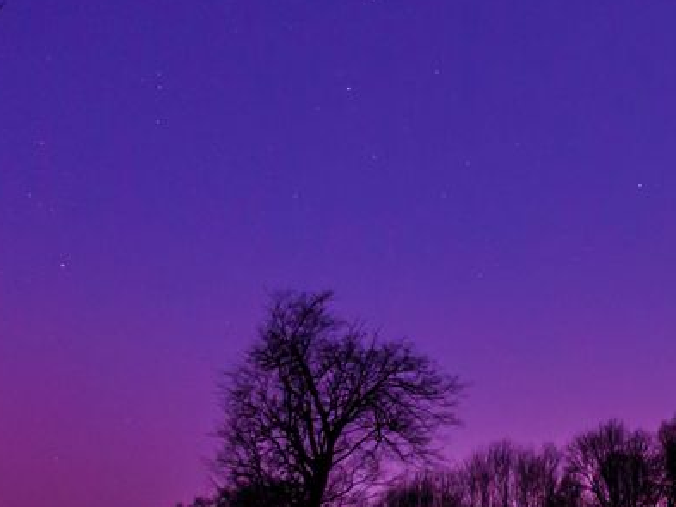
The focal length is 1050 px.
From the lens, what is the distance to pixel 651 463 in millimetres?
73247

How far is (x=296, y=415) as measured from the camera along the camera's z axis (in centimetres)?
4508

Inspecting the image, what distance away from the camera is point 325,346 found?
150ft

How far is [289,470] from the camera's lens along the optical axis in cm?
4486

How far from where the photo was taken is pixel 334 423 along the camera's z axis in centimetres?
4500

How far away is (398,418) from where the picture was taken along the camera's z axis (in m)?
44.8

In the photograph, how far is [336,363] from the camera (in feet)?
149

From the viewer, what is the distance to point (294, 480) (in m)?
44.7

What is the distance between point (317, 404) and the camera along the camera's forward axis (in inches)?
1783
